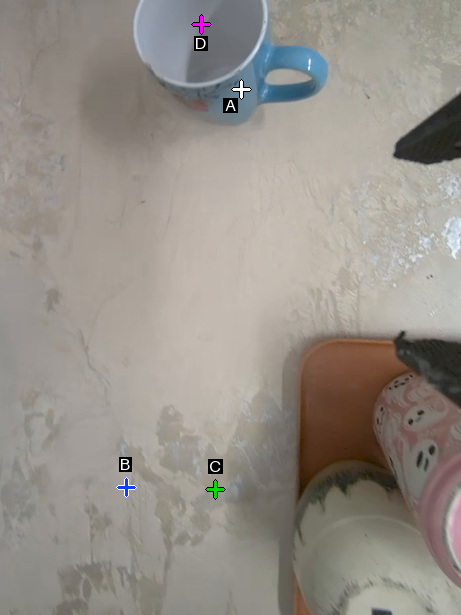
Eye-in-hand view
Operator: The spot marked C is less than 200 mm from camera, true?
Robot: no
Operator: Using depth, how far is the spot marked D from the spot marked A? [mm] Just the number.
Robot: 75
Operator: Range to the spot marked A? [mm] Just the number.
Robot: 208
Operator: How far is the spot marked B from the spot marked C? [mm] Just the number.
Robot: 82
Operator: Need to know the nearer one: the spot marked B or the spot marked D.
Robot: spot marked D
